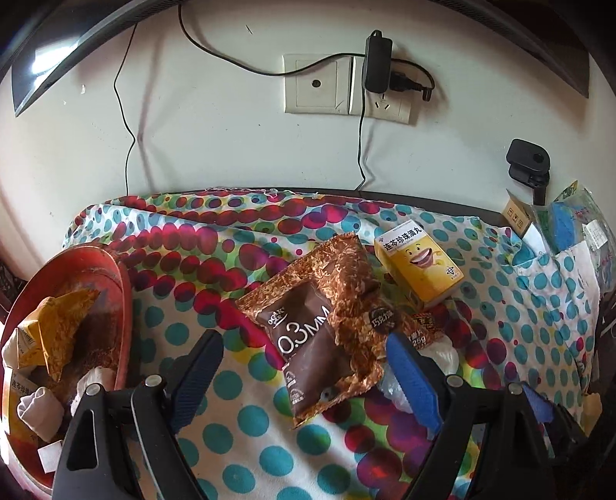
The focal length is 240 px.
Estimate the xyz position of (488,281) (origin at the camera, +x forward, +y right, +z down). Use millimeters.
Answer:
(225, 226, 20)

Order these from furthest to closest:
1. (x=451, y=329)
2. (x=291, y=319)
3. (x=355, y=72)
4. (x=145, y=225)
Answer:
(x=145, y=225) > (x=355, y=72) > (x=451, y=329) > (x=291, y=319)

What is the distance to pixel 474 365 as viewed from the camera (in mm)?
157

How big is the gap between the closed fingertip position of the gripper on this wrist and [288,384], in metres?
0.046

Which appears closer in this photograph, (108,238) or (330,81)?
(330,81)

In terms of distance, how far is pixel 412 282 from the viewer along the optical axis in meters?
0.193

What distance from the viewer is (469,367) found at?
0.522 ft

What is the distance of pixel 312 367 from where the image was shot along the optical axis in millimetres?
134

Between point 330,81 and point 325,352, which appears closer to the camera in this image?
point 325,352

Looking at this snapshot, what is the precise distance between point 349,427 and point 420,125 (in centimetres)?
36.1

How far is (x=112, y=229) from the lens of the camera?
29.0 centimetres

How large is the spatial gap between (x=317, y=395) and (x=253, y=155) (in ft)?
1.039

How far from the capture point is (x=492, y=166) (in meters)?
0.280

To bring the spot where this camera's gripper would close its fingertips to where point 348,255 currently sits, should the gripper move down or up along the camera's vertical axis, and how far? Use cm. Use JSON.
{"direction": "up", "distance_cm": 4.2}

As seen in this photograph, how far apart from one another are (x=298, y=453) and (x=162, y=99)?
443 mm

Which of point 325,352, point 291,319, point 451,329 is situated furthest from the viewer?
point 451,329

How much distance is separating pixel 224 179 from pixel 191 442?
35.2 centimetres

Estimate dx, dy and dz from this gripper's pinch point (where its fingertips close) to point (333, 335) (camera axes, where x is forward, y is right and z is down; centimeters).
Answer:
(0.1, 1.7, 0.5)

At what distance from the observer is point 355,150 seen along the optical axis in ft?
0.996

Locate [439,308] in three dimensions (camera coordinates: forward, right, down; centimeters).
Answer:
(20.2, 13.3, 4.2)

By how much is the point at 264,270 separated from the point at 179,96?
0.284 m

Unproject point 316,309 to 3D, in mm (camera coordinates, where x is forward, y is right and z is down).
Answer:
(169, 9, 32)

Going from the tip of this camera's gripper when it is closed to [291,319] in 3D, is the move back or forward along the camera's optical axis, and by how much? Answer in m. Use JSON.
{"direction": "forward", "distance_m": 0.036}

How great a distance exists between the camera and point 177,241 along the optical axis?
25.5 cm

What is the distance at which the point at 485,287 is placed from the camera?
0.721 feet

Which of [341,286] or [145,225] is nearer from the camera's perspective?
[341,286]

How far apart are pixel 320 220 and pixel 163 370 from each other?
0.240 metres
